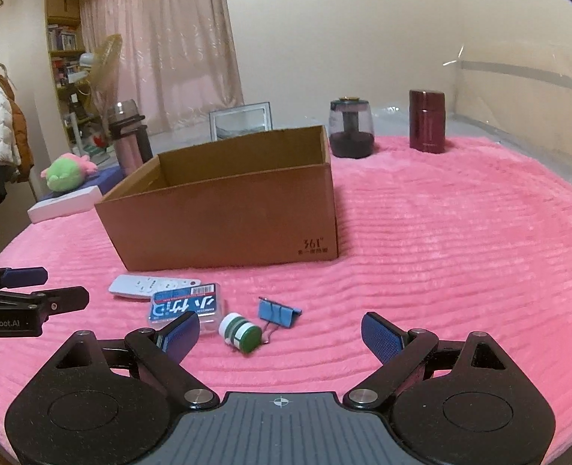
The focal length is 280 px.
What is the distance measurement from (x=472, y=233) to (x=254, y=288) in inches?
13.11

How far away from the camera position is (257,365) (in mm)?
238

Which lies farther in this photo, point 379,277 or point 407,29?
point 407,29

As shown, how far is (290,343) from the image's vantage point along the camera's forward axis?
0.840ft

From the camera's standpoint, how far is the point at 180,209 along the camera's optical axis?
32.8cm

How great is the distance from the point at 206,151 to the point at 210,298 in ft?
1.040

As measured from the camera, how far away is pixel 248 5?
1085 millimetres

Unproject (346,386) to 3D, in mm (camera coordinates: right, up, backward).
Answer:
(51, -127, -205)

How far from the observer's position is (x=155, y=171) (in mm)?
492

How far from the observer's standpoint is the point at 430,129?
26.63 inches

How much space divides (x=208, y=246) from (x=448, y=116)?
5.122ft

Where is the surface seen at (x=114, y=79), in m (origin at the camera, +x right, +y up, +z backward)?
(-1.437, 1.327, -1.795)

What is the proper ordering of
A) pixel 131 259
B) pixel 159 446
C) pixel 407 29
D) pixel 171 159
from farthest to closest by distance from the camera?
pixel 407 29, pixel 171 159, pixel 131 259, pixel 159 446

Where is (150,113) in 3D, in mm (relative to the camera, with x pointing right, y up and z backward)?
(-1124, 1017, -2015)

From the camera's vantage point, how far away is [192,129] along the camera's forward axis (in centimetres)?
199.3

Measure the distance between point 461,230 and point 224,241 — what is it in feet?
1.143

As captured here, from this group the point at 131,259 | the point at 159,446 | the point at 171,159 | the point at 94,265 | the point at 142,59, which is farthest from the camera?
the point at 142,59

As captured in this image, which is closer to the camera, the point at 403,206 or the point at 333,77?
the point at 403,206

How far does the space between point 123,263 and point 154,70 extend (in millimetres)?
2148

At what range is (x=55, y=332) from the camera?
287 mm

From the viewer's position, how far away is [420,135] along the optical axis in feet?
2.303

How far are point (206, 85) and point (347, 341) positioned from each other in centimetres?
222.5
